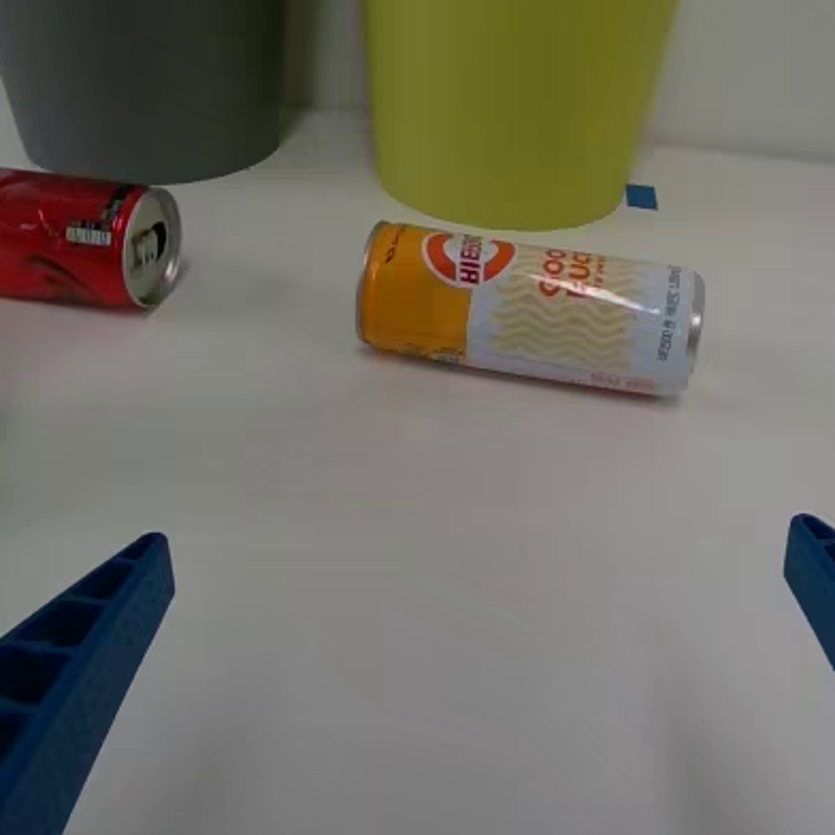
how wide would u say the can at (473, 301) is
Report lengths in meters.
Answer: 0.050 meters
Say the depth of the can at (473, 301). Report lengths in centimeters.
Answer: 32.2 centimeters
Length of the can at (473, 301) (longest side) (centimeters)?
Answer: 13.1 centimeters
